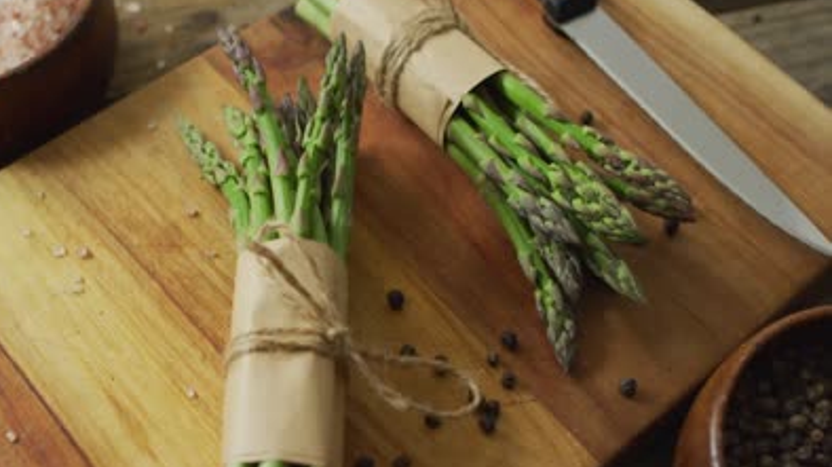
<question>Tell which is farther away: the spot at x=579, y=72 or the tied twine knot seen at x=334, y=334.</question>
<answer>the spot at x=579, y=72</answer>
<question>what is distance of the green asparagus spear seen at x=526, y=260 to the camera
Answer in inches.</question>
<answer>23.1 in</answer>
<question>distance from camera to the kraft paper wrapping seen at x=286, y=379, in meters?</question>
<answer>0.542 m</answer>
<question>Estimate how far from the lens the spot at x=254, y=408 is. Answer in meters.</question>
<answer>0.538 m</answer>
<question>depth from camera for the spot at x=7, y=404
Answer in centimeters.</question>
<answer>57.6 cm</answer>
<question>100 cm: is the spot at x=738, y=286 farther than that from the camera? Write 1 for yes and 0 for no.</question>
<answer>0</answer>
